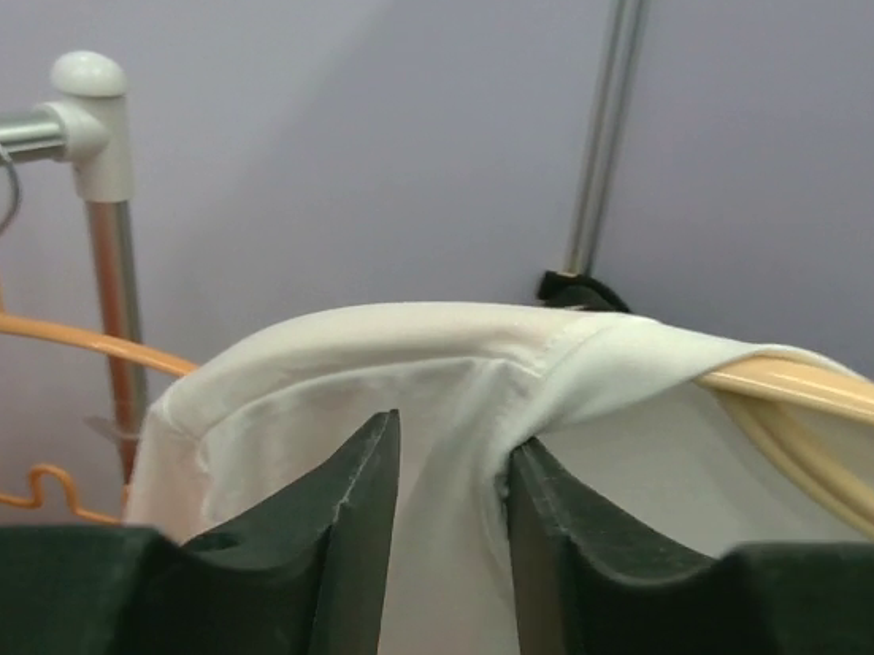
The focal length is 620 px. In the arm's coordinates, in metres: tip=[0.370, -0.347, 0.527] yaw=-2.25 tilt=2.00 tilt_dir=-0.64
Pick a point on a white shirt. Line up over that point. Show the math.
White shirt: pixel (481, 378)
Going straight down, the gripper lands at: (449, 447)
Gap right in the image ≈ 0.006 m
Gap up in the image ≈ -0.001 m
Image right, in the arm's axes = (cos(yaw), sin(yaw)) = (cos(-2.25), sin(-2.25)) = (-0.628, -0.778)
Image up, in the arm's axes = (-sin(yaw), cos(yaw)) = (0.778, -0.628)
Move = gap right × image right + gap up × image up = 0.006 × (-0.628, -0.778) + (-0.001) × (0.778, -0.628) = (-0.005, -0.004) m
Target = tip + move = (0.370, -0.347) + (-0.005, -0.004) = (0.365, -0.351) m
Distance to move = √((-0.005)² + (-0.004)²) = 0.006 m
Lined up before moving (within 0.02 m)? 0.006 < 0.02, so yes
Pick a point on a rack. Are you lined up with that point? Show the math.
Rack: pixel (80, 129)
Going straight down, the gripper lands at: (449, 447)
Gap right in the image ≈ -0.168 m
Gap up in the image ≈ 0.151 m
Image right, in the arm's axes = (cos(yaw), sin(yaw)) = (cos(-2.25), sin(-2.25)) = (-0.628, -0.778)
Image up, in the arm's axes = (-sin(yaw), cos(yaw)) = (0.778, -0.628)
Move = gap right × image right + gap up × image up = -0.168 × (-0.628, -0.778) + 0.151 × (0.778, -0.628) = (0.223, 0.036) m
Target = tip + move = (0.370, -0.347) + (0.223, 0.036) = (0.593, -0.311) m
Distance to move = √(0.223² + 0.036²) = 0.226 m
Lined up (within 0.02 m)? 0.226 ≥ 0.02, so no
